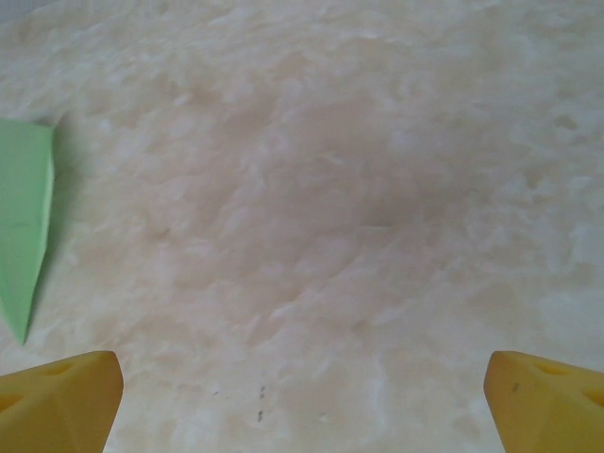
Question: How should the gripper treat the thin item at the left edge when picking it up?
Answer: Gently, so it doesn't bend.

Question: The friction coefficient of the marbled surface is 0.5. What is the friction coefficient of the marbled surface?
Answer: 0.5

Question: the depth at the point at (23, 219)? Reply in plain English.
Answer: That's 33.3 centimetres.

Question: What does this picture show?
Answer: It shows a mostly bare, marbled beige surface seen between two yellow gripper fingers, with part of a flat green item at the left.

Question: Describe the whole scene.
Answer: A pale beige surface with a marbled pattern fills most of the view. A flat, light green item with a pointed end enters from the left edge. Yellow gripper fingers show at the two bottom corners.

